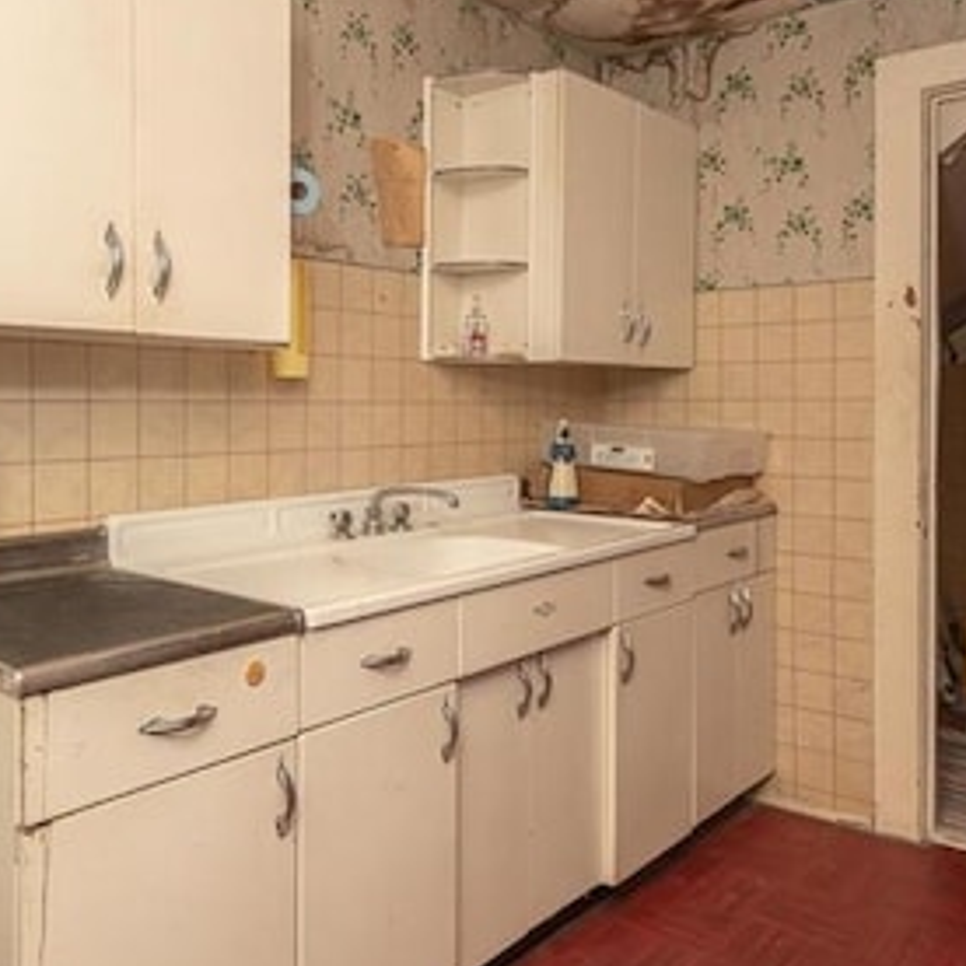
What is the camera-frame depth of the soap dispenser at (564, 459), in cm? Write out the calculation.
Edge pixels: (563, 420), (563, 509)
Real size across the view ≈ 27.0 cm
Apparent size = 509 - 420 = 89 px
Focal length ≈ 970 px
Distance from the camera = focal length · real size / apparent size = 970 · 27.0 / 89 = 294.3 cm
